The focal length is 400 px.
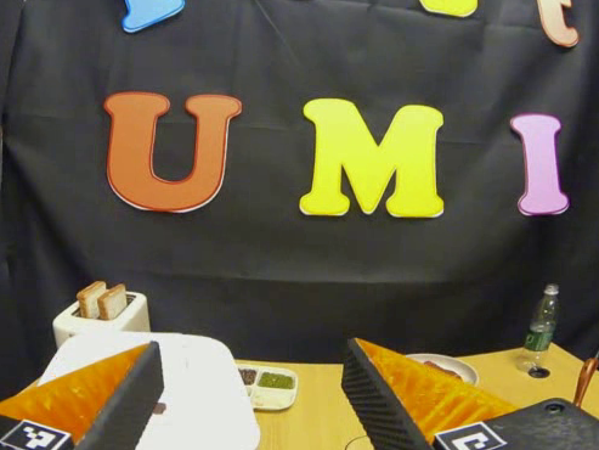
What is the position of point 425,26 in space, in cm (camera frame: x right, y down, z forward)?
(33.7, -55.9, 83.1)

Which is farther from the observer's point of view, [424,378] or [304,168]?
[304,168]

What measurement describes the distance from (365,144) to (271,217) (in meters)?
0.28

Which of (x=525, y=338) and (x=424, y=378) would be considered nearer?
(x=424, y=378)

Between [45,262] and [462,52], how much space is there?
1.21 meters

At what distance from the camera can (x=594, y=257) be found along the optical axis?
949 mm

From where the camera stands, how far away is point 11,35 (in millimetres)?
650

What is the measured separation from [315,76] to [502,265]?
2.367 ft

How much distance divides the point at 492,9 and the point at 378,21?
39.1 cm

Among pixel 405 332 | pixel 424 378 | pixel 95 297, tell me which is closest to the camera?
pixel 424 378

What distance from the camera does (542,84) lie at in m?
0.89

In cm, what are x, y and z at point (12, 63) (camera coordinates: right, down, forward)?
(-71.1, -43.1, 68.8)

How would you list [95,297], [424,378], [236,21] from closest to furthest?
1. [424,378]
2. [95,297]
3. [236,21]

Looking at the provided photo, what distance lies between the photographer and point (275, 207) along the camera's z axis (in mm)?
851

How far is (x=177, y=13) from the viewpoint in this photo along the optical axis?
0.76m

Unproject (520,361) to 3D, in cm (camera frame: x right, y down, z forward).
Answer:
(56.3, 41.2, 81.9)

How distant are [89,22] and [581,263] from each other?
155.4 centimetres

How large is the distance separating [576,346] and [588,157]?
2.237 feet

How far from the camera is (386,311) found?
0.90 m

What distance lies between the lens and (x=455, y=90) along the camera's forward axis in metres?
0.87

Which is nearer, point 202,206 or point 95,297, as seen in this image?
point 95,297

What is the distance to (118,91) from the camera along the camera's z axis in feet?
2.51

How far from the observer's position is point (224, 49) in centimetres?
79.0
